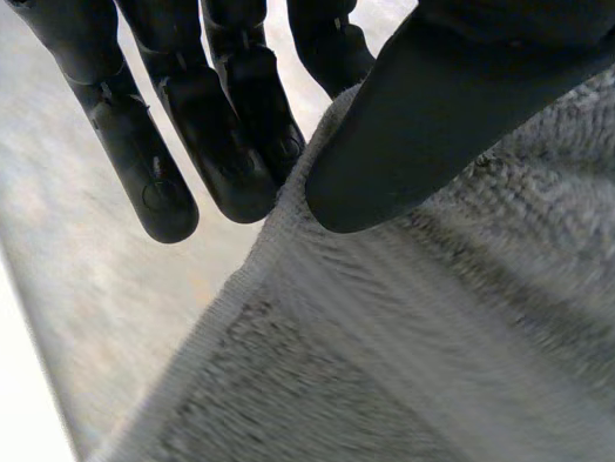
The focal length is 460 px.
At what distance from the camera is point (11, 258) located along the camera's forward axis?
659 millimetres

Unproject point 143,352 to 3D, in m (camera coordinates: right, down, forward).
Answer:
(-0.208, 0.154, 0.581)

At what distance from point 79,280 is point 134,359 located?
0.470ft

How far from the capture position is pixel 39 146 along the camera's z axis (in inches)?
28.64

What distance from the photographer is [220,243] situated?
0.621 meters

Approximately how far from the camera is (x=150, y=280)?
0.613 m

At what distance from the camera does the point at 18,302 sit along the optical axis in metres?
0.623

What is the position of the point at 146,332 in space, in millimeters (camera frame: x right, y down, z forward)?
(-208, 130, 590)

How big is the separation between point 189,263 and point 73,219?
20.3 cm

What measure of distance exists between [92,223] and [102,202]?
3.5cm

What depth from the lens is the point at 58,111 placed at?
74.7 cm

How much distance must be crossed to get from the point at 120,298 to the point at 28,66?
48.5cm

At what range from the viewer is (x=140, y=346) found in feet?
1.919

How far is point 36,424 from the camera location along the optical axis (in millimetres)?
532

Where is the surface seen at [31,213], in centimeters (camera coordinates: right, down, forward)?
(-41.7, -2.7, 68.4)

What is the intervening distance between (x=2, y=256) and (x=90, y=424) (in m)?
0.285

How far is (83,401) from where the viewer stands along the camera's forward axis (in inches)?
22.49

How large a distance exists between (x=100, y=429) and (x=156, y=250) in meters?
0.231
